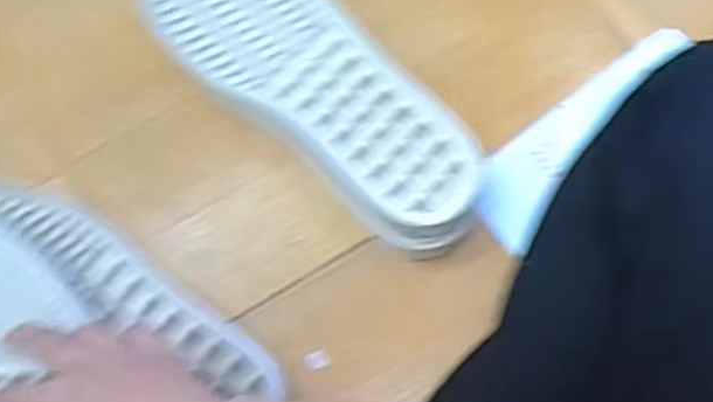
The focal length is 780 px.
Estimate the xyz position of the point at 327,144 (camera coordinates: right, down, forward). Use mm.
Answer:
(-17, -37, 530)

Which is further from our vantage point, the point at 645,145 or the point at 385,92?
the point at 385,92

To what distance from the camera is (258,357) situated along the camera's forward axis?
512 millimetres

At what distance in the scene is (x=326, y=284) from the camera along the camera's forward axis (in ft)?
1.777

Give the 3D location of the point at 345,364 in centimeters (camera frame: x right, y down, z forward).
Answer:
(-0.6, 11.0, 53.0)

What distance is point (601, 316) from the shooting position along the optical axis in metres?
0.383

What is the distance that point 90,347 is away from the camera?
1.429ft

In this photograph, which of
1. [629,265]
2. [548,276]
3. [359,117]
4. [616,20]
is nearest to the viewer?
[629,265]

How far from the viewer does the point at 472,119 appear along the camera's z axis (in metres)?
0.565

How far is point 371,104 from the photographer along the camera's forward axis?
537 millimetres

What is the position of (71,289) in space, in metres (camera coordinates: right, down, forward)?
(-0.174, 0.056, 0.517)

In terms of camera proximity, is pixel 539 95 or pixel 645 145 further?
pixel 539 95

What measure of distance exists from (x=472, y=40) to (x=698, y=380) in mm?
323

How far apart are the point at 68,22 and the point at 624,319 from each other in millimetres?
453

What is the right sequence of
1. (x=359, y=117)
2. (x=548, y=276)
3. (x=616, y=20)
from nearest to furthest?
1. (x=548, y=276)
2. (x=359, y=117)
3. (x=616, y=20)

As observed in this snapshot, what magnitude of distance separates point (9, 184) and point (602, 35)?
1.420 feet

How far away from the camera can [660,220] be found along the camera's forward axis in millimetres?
364

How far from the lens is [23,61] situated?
0.597 meters

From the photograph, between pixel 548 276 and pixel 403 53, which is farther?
pixel 403 53

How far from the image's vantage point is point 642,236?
36.8 cm

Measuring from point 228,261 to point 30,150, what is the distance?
15.7 cm

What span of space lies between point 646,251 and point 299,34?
11.93 inches

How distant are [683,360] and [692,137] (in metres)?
0.112
